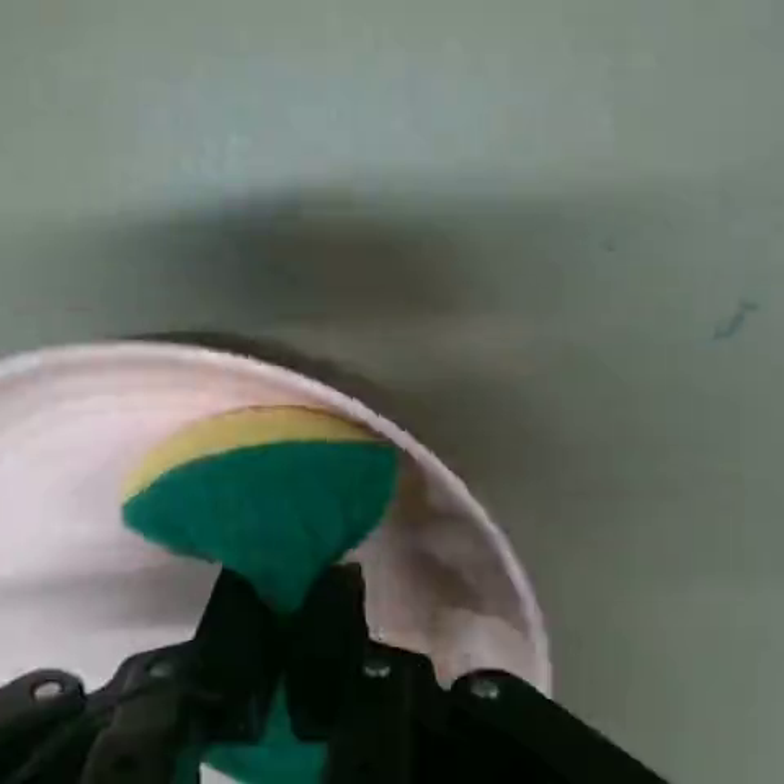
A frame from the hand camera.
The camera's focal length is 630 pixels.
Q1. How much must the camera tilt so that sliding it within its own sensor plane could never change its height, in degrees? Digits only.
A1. 16

